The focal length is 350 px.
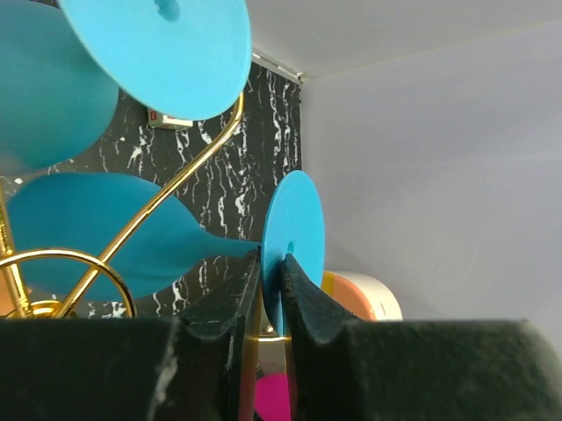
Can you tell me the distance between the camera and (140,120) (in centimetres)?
47.8

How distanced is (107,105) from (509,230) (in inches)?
27.87

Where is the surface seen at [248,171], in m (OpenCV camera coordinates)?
(-0.052, -0.081, 0.673)

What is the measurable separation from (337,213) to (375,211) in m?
0.095

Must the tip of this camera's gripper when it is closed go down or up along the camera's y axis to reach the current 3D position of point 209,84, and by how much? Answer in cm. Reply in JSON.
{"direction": "up", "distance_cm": 6.3}

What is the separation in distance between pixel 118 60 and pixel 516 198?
2.390ft

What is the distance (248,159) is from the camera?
0.676 meters

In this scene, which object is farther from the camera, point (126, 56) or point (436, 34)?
point (436, 34)

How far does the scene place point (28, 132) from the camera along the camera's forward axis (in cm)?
14.4

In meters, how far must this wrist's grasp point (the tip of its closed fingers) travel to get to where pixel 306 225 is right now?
0.029

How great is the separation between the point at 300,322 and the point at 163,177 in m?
0.473

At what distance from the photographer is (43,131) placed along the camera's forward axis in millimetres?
147

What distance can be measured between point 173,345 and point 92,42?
0.081 meters

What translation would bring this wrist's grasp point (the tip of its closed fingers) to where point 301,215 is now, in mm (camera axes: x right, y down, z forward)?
(15, -18, 14)

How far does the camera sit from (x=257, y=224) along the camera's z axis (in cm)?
69.5

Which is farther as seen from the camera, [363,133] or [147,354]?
[363,133]

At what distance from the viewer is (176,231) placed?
0.193 m

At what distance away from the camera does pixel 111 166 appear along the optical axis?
0.443 meters

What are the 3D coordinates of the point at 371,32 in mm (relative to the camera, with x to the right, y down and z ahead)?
(186, -348, 659)

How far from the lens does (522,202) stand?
0.623m

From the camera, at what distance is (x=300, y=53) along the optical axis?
0.745 m

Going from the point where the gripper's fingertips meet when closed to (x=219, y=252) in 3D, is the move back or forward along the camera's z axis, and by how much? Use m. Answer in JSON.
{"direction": "forward", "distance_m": 0.033}

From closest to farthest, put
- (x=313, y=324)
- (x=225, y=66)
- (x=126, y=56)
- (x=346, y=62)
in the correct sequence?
(x=313, y=324) → (x=126, y=56) → (x=225, y=66) → (x=346, y=62)

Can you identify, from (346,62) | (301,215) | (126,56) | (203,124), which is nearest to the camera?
(126,56)

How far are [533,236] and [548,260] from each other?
0.151ft

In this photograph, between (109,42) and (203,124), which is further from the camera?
(203,124)

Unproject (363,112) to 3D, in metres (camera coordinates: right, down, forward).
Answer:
(0.208, -0.236, 0.808)
